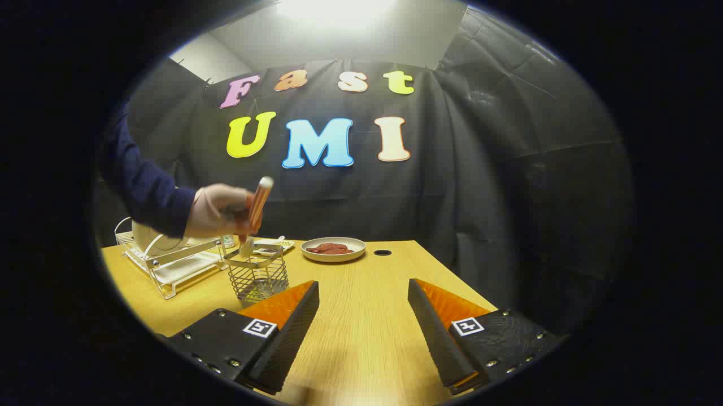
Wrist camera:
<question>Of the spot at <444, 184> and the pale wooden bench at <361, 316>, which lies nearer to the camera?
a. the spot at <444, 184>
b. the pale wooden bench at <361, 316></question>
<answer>b. the pale wooden bench at <361, 316></answer>
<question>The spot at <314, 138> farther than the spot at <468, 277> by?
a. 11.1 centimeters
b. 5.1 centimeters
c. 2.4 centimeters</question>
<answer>a. 11.1 centimeters</answer>
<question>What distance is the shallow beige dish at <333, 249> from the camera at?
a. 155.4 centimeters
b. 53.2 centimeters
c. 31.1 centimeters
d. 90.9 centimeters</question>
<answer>b. 53.2 centimeters</answer>
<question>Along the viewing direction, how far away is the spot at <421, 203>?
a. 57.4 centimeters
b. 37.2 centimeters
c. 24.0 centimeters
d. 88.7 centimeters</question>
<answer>d. 88.7 centimeters</answer>
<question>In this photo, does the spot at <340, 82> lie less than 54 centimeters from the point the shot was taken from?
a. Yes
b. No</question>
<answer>b. No</answer>
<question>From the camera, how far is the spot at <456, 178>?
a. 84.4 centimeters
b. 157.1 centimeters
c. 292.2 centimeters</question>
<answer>a. 84.4 centimeters</answer>
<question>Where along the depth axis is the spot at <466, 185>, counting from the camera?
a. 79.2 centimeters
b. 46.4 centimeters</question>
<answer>a. 79.2 centimeters</answer>
